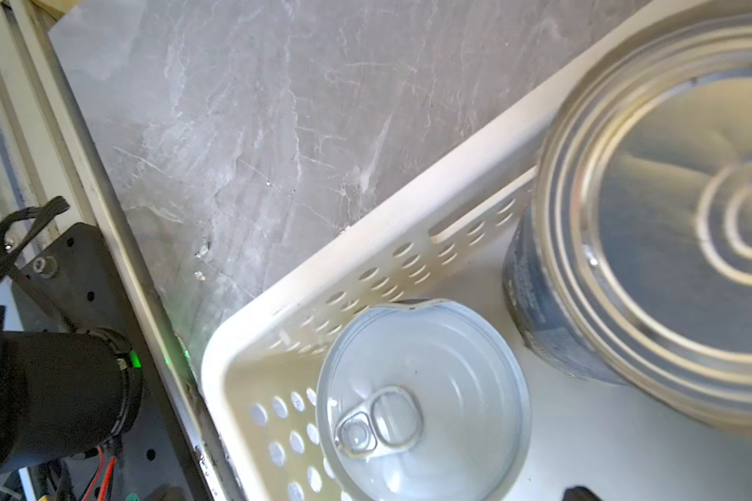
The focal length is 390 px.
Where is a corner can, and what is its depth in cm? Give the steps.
Location: (423, 415)
Opposite edges: (319, 428), (529, 405)
Size in the image = sqrt((529 - 319)^2 + (428 - 405)^2) = 211 px
True size ≈ 7.4 cm
Distance from the camera = focal length * true size / size in the image = 390 * 7.4 / 211 = 13.7 cm
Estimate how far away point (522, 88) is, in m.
0.208
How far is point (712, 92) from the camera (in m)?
0.087
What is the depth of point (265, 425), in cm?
14.6
